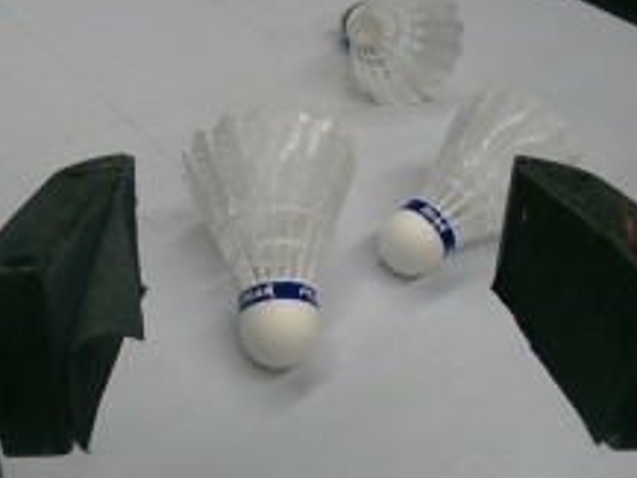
> Camera distance of the spot at pixel column 265, row 209?
20.5 centimetres.
> Camera distance of the spot at pixel column 477, row 1?
47.9 centimetres.
> Camera distance of the spot at pixel column 245, row 239?
20.5 centimetres.
> Camera distance of the spot at pixel column 133, row 10?
37.1 centimetres.
